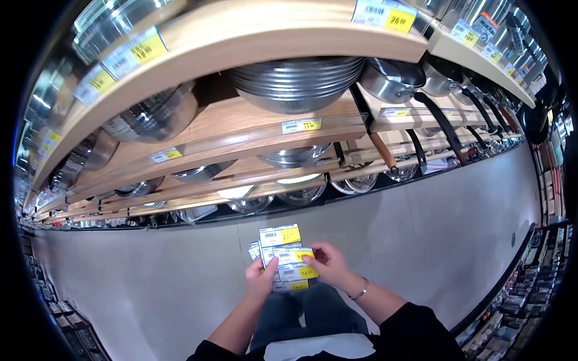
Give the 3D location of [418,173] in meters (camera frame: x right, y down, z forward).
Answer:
(0.931, -0.036, 1.188)

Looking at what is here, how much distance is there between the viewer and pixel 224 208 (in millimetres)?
994

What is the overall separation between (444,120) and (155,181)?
83.9 cm

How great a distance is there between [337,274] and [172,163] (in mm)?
409

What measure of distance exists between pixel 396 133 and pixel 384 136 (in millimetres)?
67

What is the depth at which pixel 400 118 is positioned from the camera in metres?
0.365

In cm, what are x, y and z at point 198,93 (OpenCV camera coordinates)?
(-22.9, -19.9, 35.8)

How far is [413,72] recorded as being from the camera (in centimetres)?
34.3

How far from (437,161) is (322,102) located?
1203mm

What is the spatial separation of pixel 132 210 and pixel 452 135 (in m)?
1.295

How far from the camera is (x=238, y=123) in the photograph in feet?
1.207

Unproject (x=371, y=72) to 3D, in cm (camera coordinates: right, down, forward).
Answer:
(16.6, -23.3, 33.4)

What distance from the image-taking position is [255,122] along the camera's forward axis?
0.372 meters

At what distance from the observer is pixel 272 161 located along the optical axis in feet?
1.802

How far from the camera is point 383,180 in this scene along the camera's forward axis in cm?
117.6

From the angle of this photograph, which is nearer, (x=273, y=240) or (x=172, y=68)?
(x=172, y=68)

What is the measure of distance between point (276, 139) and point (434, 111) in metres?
0.316

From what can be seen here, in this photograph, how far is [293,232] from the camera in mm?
354

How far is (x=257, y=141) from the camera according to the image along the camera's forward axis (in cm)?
35.8
